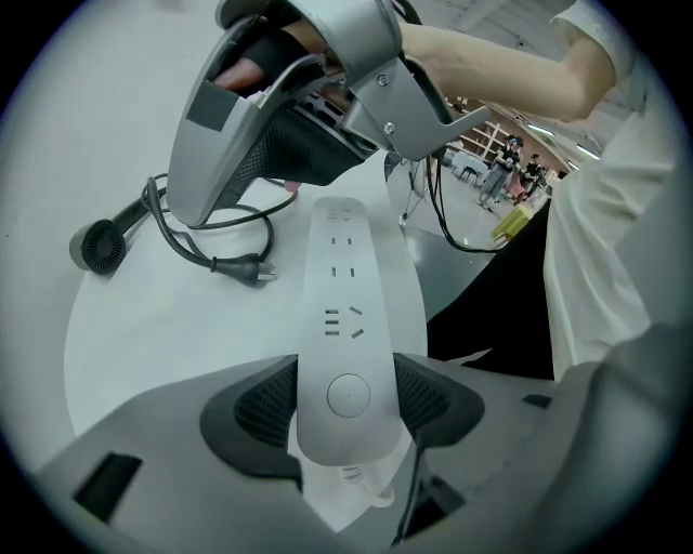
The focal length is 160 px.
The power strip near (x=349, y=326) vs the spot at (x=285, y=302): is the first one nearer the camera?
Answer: Yes.
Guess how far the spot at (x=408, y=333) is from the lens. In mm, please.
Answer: It's roughly 129 millimeters from the lens.
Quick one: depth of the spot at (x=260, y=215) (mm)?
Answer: The spot at (x=260, y=215) sits about 180 millimeters away.
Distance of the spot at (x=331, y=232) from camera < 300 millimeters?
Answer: Yes.
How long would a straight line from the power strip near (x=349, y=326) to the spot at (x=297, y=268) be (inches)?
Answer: About 3.3 inches, straight-line.
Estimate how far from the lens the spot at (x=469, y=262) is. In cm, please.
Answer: I'd estimate 122.4 centimeters.
